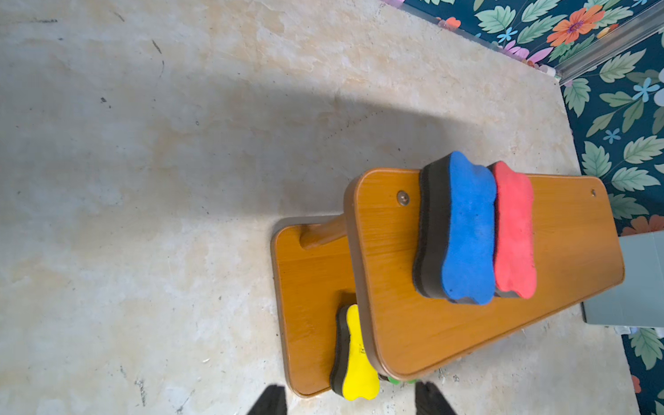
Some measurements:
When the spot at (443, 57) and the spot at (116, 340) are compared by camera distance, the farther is the spot at (443, 57).
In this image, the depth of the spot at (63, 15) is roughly twenty-five centimetres.
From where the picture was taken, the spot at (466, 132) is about forty-four centimetres away.
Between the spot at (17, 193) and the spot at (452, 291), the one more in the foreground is the spot at (452, 291).
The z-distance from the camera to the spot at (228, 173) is twenty-seven centimetres.
